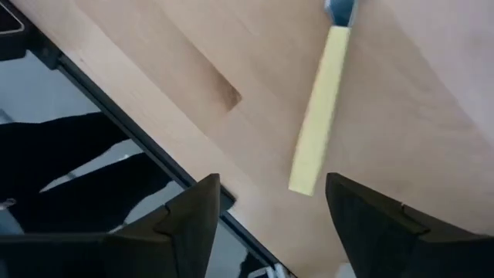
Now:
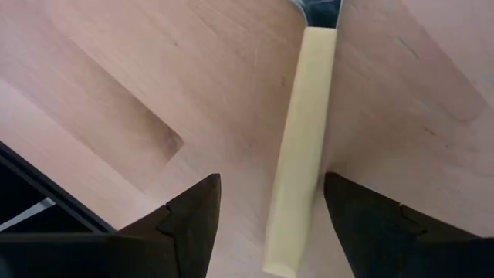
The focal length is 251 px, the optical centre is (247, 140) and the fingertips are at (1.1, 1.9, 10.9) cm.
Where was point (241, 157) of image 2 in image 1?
[279, 113]
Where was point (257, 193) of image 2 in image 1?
[287, 136]
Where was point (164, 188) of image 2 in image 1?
[223, 132]
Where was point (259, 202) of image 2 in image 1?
[288, 144]
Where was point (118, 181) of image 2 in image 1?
[191, 126]
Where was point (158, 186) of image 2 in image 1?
[218, 131]
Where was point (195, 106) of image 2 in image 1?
[254, 75]
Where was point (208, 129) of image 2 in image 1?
[260, 90]
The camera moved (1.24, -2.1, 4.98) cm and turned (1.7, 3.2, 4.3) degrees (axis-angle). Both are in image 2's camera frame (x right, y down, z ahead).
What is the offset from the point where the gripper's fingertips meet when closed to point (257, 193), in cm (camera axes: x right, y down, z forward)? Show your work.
Match in image 1: (287, 136)
Lens distortion: small
Without the rotation = (287, 136) rotated by (-1.7, -3.2, -4.3) degrees = (273, 141)
Parallax in y = 141 − 193 = -52 px
Pixels from centre = 141 − 140 = 1 px
Depth = (focal length × move down − pixels from centre × move ahead) / parallax = (251 × (-2.1) − 1 × 4.98) / (-52) = (-527.1 − 4.98) / (-52) = -532.08 / (-52) = 10.2 cm
Right of the camera = (x − centre x) × depth / focal length = (257 − 247) × 10.2 / 251 = 0.4 cm
Down from the camera = (y − centre y) × depth / focal length = (193 − 140) × 10.2 / 251 = 2.2 cm
From the fingertips = (right, down, depth) − fingertips = (0.4, 2.2, 10.2) − (1.1, 1.9, 10.9) = (-0.7, 0.3, -0.7) cm
Between the fingers? yes
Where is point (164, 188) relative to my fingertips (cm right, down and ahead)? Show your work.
Match in image 1: (223, 132)
Lens distortion: small
Without the rotation = (223, 132) rotated by (-1.7, -3.2, -4.3) degrees = (209, 142)
Parallax in y = 142 − 188 = -46 px
Pixels from centre = 142 − 140 = 2 px
Depth = (focal length × move down − pixels from centre × move ahead) / parallax = (251 × (-2.1) − 2 × 4.98) / (-46) = (-527.1 − 9.96) / (-46) = -537.06 / (-46) = 11.7 cm
Right of the camera = (x − centre x) × depth / focal length = (164 − 247) × 11.7 / 251 = -3.9 cm
Down from the camera = (y − centre y) × depth / focal length = (188 − 140) × 11.7 / 251 = 2.2 cm
From the fingertips = (right, down, depth) − fingertips = (-3.9, 2.2, 11.7) − (1.1, 1.9, 10.9) = (-5.0, 0.3, 0.8) cm
Between the fingers? maybe
